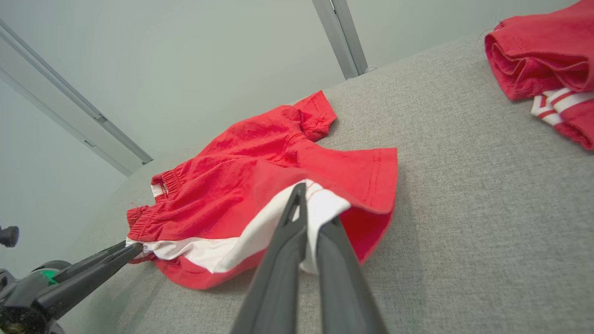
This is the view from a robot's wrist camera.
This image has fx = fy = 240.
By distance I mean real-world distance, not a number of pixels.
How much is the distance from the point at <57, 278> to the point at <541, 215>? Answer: 38 centimeters
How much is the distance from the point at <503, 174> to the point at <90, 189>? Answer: 119 centimeters
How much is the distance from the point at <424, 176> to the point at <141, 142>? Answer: 117 centimeters
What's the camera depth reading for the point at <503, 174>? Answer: 15 centimeters
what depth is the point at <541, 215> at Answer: 12 centimeters
